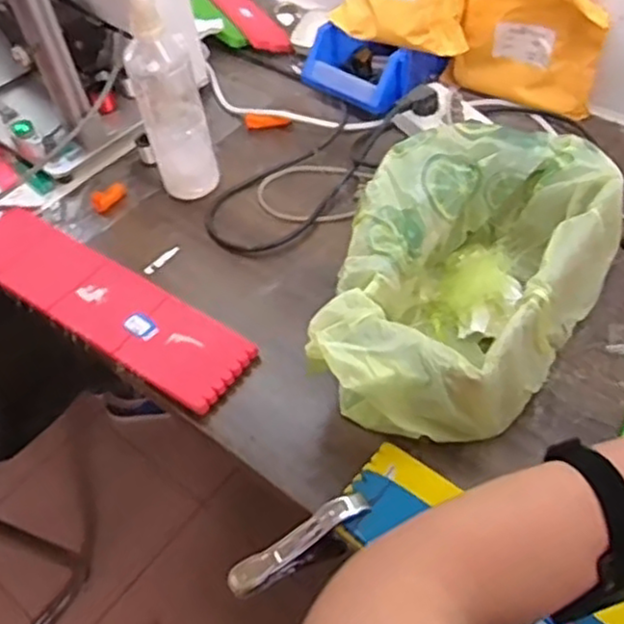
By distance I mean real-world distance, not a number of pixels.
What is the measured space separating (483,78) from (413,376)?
0.47 metres

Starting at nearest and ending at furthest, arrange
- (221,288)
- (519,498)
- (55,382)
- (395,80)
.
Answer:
(519,498)
(221,288)
(395,80)
(55,382)

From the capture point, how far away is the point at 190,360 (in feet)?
2.11

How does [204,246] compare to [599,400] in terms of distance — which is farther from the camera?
[204,246]

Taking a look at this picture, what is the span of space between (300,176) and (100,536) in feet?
2.52

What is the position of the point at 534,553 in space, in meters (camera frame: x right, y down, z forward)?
(0.119, 0.129, 0.376)

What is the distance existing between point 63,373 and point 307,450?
0.46m

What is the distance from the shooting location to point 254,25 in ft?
3.06

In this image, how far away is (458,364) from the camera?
1.699ft

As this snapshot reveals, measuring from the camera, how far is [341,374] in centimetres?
51.3

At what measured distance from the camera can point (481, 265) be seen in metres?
0.62

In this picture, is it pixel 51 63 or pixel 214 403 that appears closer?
pixel 214 403

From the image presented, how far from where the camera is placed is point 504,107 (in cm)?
81.3

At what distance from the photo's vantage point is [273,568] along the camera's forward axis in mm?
540

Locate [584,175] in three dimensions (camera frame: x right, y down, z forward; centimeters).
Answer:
(23.8, -11.9, 59.5)

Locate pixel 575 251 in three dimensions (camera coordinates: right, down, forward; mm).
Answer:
(219, -50, 569)

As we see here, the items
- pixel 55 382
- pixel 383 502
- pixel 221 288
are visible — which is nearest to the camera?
pixel 383 502

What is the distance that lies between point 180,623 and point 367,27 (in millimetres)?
991

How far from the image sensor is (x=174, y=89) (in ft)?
2.36

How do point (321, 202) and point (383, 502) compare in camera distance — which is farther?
point (321, 202)

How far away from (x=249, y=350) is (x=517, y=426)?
24.4cm

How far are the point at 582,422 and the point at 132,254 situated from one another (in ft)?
1.54

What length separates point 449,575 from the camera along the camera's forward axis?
0.35m
